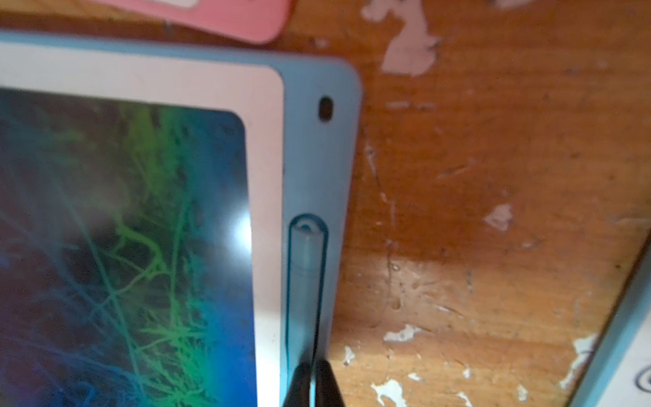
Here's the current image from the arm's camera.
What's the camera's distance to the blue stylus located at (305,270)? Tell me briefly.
Estimated at 7.9 centimetres.
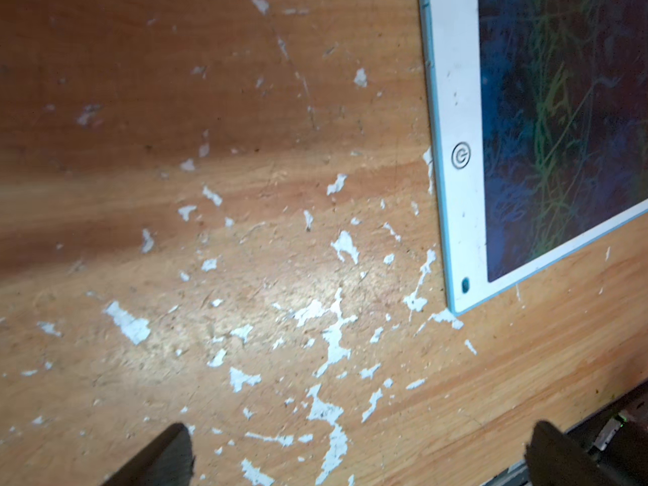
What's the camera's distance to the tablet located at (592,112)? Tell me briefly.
Estimated at 20.4 centimetres.
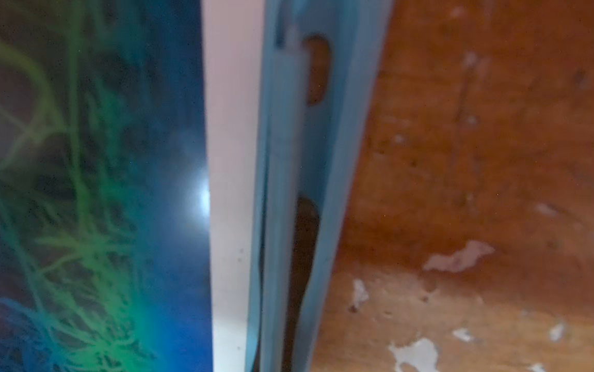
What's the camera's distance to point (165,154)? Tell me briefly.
Estimated at 6.3 centimetres.
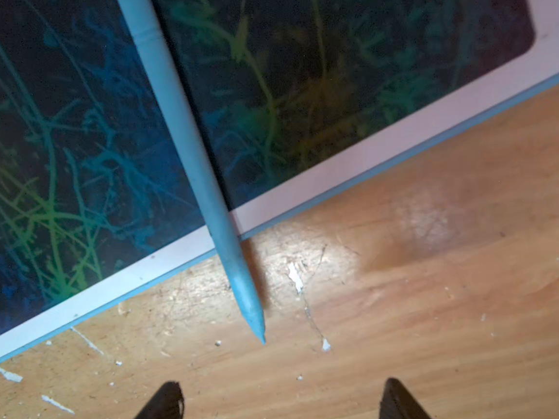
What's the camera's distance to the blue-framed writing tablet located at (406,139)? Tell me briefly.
Estimated at 10.6 centimetres.
